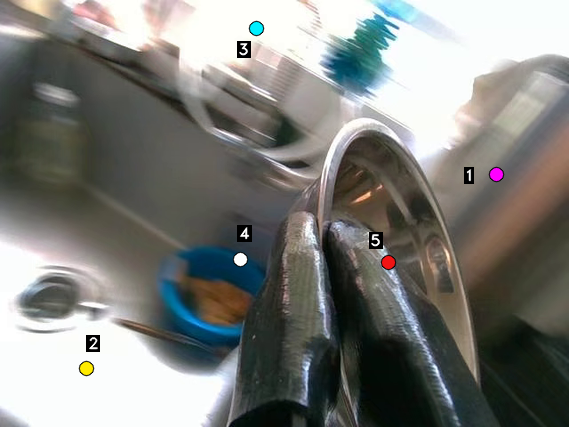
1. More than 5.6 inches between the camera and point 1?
Yep.
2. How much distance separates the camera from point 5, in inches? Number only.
2.8
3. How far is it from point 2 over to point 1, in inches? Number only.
18.6
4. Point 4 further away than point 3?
Yep.
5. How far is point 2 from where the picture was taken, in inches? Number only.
16.4
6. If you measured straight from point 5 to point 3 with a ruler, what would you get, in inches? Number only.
20.0
